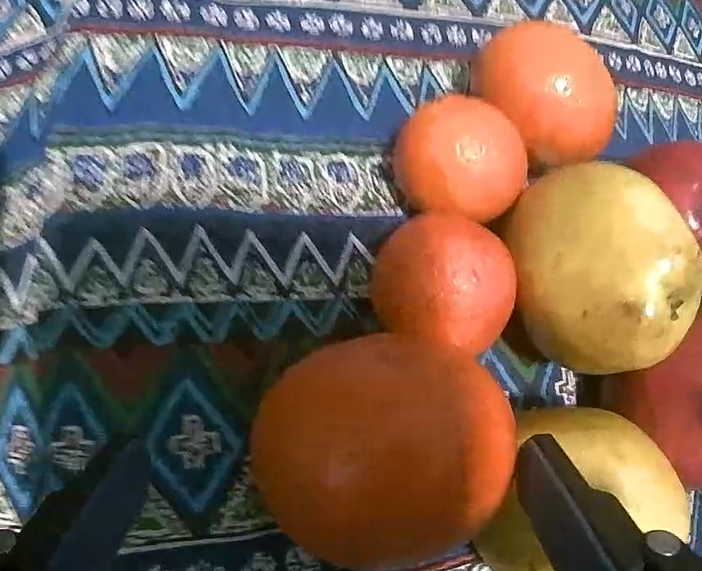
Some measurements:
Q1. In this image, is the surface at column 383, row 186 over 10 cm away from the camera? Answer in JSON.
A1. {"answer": true}

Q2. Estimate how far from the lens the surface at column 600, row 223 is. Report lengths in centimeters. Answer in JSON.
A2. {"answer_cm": 13.0}

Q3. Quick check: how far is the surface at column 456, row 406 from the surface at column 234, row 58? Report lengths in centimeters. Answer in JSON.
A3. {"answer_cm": 15.4}

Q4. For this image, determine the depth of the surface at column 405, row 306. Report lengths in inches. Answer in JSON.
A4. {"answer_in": 5.6}

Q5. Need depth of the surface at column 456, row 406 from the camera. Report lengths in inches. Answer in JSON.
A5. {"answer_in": 4.1}

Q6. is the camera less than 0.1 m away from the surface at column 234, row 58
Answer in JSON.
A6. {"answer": false}

